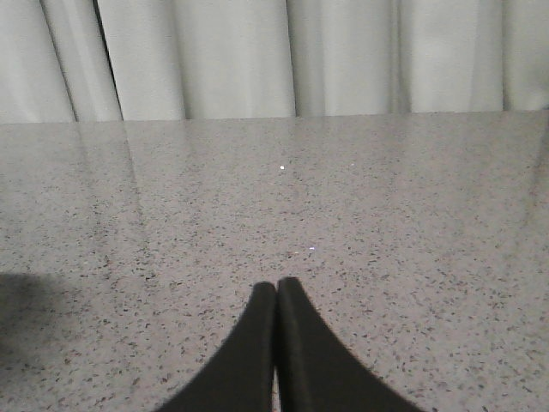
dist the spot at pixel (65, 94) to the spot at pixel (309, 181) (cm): 46.3
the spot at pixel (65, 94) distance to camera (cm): 65.9
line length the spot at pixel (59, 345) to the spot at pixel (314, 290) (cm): 14.2
